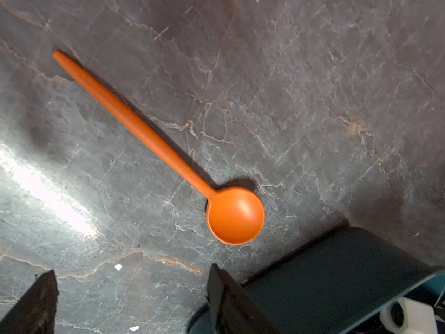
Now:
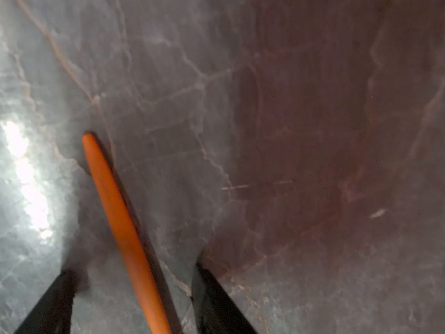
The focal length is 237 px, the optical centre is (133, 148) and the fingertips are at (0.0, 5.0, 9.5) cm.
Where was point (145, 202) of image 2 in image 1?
[115, 78]
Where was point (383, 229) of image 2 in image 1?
[270, 4]
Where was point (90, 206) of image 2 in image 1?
[84, 102]
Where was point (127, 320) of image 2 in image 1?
[154, 173]
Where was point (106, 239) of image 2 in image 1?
[107, 119]
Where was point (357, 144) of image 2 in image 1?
out of view
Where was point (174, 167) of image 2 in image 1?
[117, 43]
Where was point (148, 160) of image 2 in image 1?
[99, 47]
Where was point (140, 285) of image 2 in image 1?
[147, 140]
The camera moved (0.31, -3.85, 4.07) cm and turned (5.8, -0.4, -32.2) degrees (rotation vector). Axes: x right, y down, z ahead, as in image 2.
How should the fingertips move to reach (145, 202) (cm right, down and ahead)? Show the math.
Same point in image 1: (115, 78)
Lens distortion: small, but non-square pixels can throw off triangulation
Estimated depth ≈ 8.2 cm
Right of the camera ≈ 0.4 cm
Down from the camera ≈ 1.7 cm
From the fingertips = (right, down, depth) − fingertips = (0.4, 1.7, 8.2) − (0.0, 5.0, 9.5) = (0.4, -3.3, -1.3) cm
Would closing now pinch that exact spot? no
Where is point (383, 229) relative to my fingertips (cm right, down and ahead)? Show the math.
Same point in image 1: (270, 4)
Lens distortion: small, but non-square pixels can throw off triangulation
Estimated depth ≈ 9.0 cm
Right of the camera ≈ 9.5 cm
Down from the camera ≈ 2.9 cm
From the fingertips = (right, down, depth) − fingertips = (9.5, 2.9, 9.0) − (0.0, 5.0, 9.5) = (9.5, -2.1, -0.5) cm
Would closing now pinch that exact spot? no
